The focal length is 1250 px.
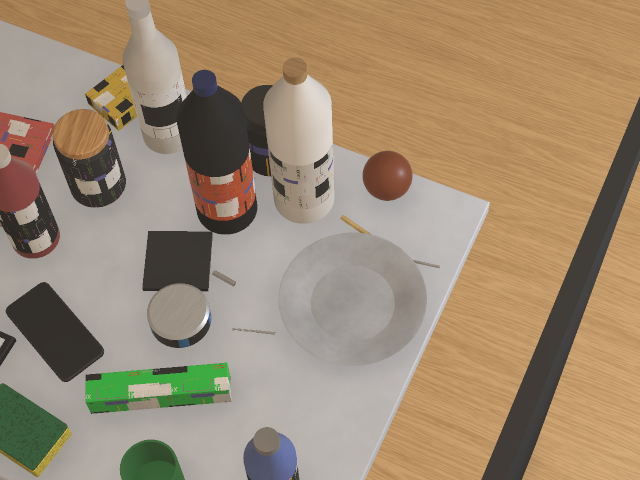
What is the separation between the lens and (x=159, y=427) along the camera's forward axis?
1.64 meters

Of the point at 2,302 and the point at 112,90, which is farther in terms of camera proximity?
the point at 112,90

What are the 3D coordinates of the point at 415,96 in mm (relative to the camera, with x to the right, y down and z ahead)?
(224, -337, 2931)

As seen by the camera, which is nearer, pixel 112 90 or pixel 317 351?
pixel 317 351

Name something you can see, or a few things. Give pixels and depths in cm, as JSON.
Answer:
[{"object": "plate", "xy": [352, 299], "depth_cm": 172.2}, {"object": "box", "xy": [113, 99], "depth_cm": 186.7}]

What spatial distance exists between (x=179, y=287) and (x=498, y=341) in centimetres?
108.9

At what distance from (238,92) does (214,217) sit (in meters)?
1.25

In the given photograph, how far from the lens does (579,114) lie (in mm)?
2894

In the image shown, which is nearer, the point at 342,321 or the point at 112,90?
the point at 342,321

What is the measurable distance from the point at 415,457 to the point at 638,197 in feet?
2.60

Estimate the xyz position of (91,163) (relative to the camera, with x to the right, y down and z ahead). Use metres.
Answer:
(-0.312, -0.104, 1.704)

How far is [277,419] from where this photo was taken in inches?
64.71

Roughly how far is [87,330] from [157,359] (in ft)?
0.35

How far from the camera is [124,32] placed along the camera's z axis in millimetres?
3046

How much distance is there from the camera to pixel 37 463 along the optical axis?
1589mm

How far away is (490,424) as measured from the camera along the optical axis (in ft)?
8.31

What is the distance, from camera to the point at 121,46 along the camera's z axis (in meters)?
3.02

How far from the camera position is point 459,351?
102.83 inches
